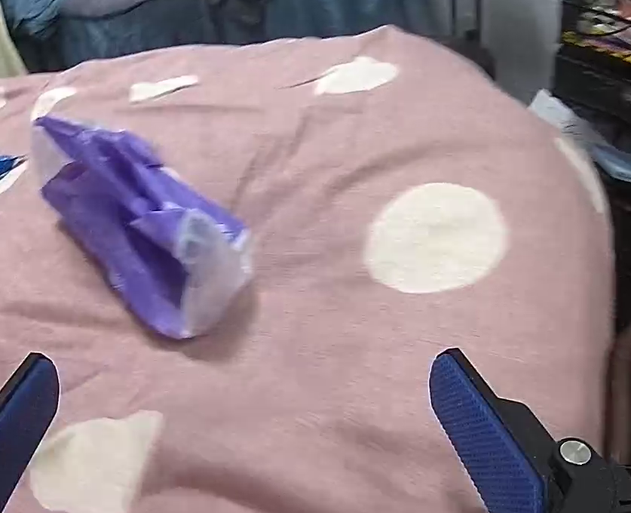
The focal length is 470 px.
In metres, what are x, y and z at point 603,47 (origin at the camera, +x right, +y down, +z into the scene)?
(0.412, -0.272, 0.504)

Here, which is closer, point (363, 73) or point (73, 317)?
point (73, 317)

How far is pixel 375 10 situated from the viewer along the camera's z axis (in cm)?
102.1

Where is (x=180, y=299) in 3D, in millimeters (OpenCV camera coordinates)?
(-71, 23, 240)

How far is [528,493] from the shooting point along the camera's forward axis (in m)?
0.070

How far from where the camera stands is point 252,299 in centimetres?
25.4

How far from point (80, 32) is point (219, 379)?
166.4cm

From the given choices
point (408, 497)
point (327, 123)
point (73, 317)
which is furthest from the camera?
point (327, 123)

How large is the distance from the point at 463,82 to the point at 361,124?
0.104 m

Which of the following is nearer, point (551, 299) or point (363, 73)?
point (551, 299)

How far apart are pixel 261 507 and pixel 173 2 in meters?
1.103

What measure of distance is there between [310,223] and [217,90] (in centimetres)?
18.6

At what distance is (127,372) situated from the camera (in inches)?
9.32

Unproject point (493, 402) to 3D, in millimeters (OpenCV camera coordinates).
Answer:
(40, 32, 93)

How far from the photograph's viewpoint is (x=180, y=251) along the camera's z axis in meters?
0.212

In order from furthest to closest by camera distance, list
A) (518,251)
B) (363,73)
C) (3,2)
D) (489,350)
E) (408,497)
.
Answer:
(3,2) → (363,73) → (518,251) → (489,350) → (408,497)

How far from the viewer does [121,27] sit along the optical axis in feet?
3.860

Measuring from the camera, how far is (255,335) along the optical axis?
237 millimetres

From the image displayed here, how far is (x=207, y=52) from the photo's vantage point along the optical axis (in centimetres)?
47.7

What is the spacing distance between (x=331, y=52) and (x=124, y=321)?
281 mm

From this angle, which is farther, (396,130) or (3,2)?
(3,2)

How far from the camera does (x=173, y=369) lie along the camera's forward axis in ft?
0.776

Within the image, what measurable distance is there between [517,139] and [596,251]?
87mm
